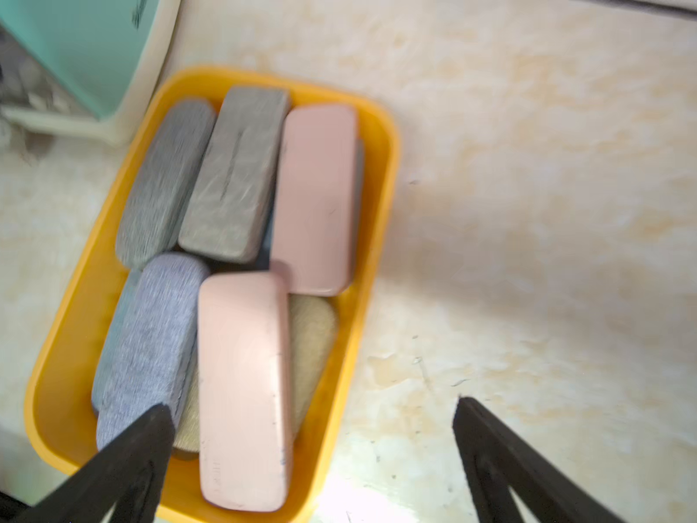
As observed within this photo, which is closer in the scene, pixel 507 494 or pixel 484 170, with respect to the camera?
pixel 507 494

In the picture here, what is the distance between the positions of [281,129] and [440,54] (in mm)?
245

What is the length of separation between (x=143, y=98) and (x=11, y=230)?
0.21 m

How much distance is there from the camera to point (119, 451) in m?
0.07

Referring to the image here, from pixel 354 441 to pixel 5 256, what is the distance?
0.43 metres

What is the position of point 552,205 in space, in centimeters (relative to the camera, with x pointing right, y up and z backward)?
(21.8, 5.7, -34.3)

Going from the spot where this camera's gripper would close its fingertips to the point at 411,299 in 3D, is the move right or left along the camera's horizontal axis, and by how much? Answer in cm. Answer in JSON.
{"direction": "right", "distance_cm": 7.3}

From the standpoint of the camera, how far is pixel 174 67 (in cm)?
35.7

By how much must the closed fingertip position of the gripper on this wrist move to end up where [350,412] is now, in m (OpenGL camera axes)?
(0.011, -0.086, -0.191)

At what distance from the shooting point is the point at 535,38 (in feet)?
1.29

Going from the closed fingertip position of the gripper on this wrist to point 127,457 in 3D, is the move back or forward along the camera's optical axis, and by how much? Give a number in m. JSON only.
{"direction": "back", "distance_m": 0.028}

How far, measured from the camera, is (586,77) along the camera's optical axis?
1.256 ft

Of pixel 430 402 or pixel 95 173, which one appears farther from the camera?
pixel 95 173

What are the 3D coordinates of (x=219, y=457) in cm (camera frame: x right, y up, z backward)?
(-9.7, -13.7, -21.3)

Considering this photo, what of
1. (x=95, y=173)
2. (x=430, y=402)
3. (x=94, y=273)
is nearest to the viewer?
(x=94, y=273)

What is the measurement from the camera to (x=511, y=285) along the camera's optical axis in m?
0.32

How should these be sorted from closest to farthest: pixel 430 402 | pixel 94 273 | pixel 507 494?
pixel 507 494 → pixel 94 273 → pixel 430 402

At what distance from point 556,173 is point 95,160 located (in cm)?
53.9

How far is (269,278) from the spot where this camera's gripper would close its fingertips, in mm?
142

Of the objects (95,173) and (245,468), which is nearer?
(245,468)

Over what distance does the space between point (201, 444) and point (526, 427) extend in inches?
11.26

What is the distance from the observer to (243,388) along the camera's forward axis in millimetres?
215

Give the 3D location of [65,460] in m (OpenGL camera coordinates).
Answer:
(-0.217, -0.142, -0.204)

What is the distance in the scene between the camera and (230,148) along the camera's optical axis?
0.26m

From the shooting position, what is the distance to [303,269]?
24.6 cm

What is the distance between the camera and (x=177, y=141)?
0.840ft

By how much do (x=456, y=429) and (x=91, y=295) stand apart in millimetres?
296
